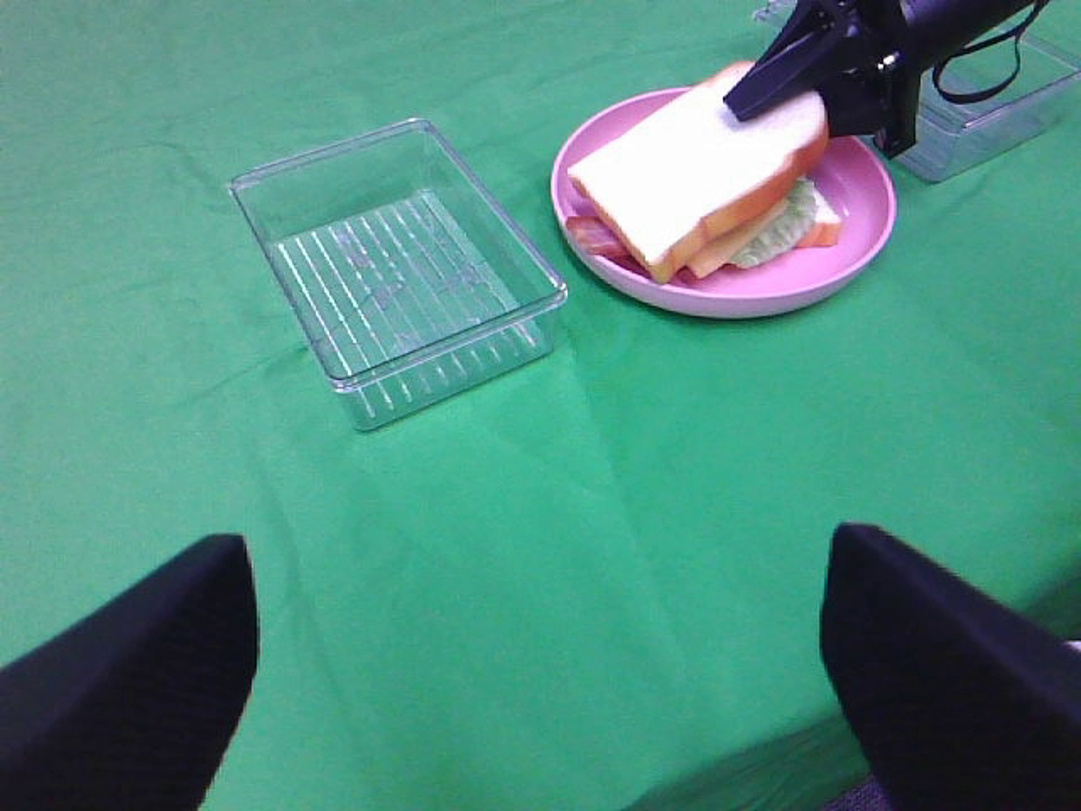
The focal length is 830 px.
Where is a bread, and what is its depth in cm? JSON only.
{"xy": [693, 173], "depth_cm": 47.1}
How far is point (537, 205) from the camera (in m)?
0.56
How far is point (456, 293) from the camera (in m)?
0.51
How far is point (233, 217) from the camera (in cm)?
55.7
